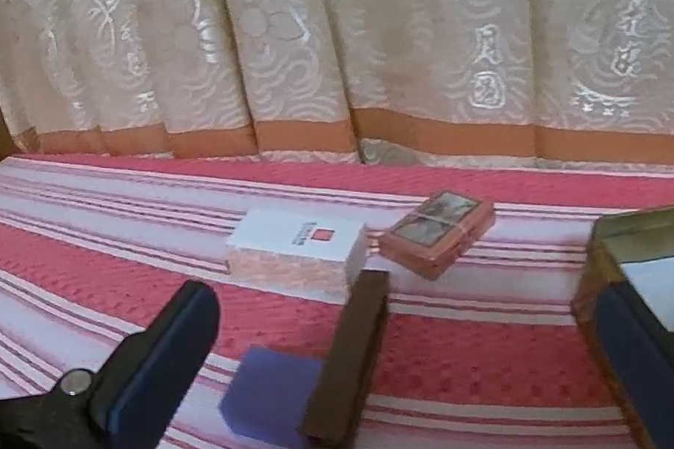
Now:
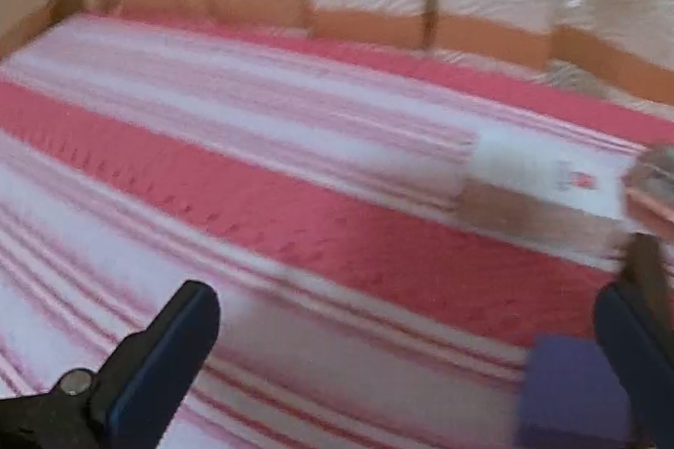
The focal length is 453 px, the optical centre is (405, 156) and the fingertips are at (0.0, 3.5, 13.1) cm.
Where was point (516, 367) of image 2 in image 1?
[231, 374]
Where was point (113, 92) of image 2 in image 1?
[25, 210]
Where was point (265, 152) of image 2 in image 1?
[113, 246]
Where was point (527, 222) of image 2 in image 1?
[277, 274]
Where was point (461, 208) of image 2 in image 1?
[232, 269]
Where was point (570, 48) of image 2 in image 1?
[373, 127]
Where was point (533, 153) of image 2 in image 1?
[285, 219]
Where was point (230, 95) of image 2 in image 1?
[100, 206]
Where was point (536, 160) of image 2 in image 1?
[286, 225]
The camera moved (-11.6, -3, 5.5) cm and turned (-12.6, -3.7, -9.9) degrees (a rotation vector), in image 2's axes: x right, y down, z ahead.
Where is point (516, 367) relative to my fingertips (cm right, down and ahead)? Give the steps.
In image 1: (231, 374)
Lens distortion: too large to triangulate
Depth by eye ≈ 15.2 cm
Right of the camera ≈ 4.2 cm
Down from the camera ≈ 7.9 cm
Offset = (right, down, depth) - fingertips = (4.2, 7.9, 15.2) - (0.0, 3.5, 13.1) = (4.2, 4.4, 2.1) cm
Between the fingers? no
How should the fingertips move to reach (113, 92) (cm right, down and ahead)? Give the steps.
In image 1: (25, 210)
Lens distortion: too large to triangulate
Depth by eye ≈ 26.8 cm
Right of the camera ≈ -20.5 cm
Down from the camera ≈ -4.5 cm
Offset = (right, down, depth) - fingertips = (-20.5, -4.5, 26.8) - (0.0, 3.5, 13.1) = (-20.5, -8.0, 13.7) cm
Between the fingers? no
